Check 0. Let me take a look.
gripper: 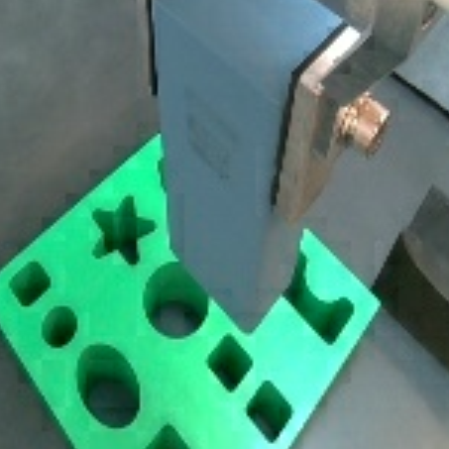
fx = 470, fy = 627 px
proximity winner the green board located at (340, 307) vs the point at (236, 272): The point at (236, 272).
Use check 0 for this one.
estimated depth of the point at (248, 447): 32.7 cm.
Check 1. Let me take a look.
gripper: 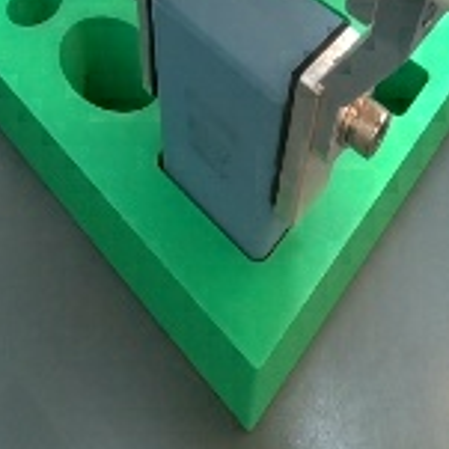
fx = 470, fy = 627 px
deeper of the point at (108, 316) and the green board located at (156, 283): The point at (108, 316).
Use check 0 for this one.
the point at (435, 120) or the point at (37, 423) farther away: The point at (435, 120).
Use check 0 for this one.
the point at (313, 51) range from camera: 12.3 cm.
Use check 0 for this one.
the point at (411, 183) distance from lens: 52.8 cm.
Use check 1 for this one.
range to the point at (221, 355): 16.1 cm.
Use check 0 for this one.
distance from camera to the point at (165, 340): 35.6 cm.
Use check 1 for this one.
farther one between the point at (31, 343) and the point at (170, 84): The point at (31, 343).
